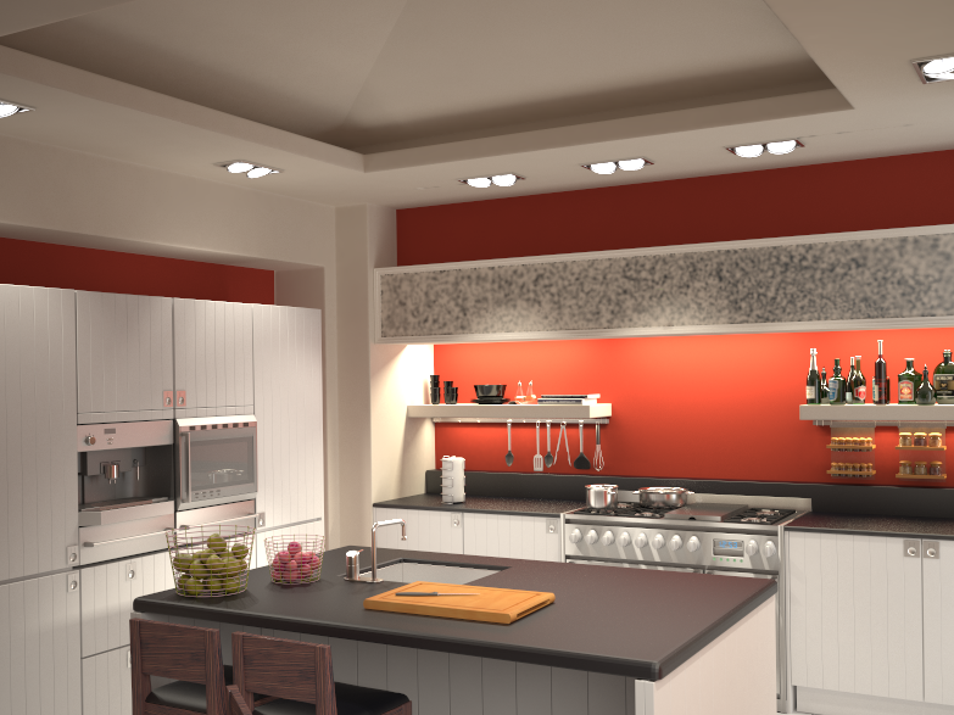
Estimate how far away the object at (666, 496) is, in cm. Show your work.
Edges: (639, 495), (692, 496)
True size ≈ 32.9 cm
Size in pixels = √((692 - 639)² + (496 - 495)²) = 53 px
Focal length ≈ 1080 px
Distance = focal length · true size / size in pixels = 1080 · 32.9 / 53 = 670.4 cm
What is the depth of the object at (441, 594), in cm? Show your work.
Edges: (395, 594), (475, 593)
True size ≈ 28.7 cm
Size in pixels = √((475 - 395)² + (594 - 593)²) = 80 px
Distance = focal length · true size / size in pixels = 1080 · 28.7 / 80 = 387.4 cm
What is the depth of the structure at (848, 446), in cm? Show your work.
Edges: (851, 421), (851, 478)
True size ≈ 33.2 cm
Size in pixels = 478 - 421 = 57 px
Distance = focal length · true size / size in pixels = 1080 · 33.2 / 57 = 629.1 cm
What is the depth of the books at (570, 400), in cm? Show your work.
Edges: (538, 399), (595, 400)
True size ≈ 38.0 cm
Size in pixels = √((595 - 538)² + (400 - 399)²) = 57 px
Distance = focal length · true size / size in pixels = 1080 · 38.0 / 57 = 720.0 cm
